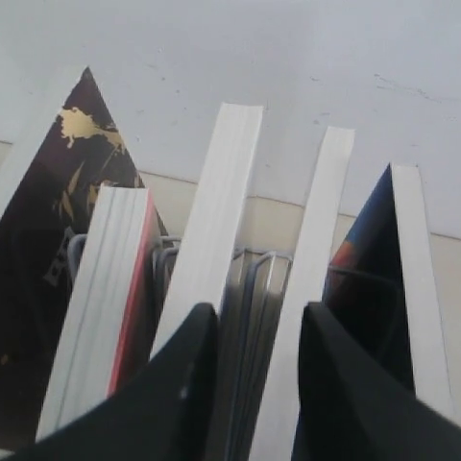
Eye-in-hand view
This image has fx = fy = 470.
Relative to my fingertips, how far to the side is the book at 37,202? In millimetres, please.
That's 87 millimetres to the left.
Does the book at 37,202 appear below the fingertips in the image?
No.
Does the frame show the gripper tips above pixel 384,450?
Yes.
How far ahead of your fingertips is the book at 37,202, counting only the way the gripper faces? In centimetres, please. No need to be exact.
Still 8 centimetres.
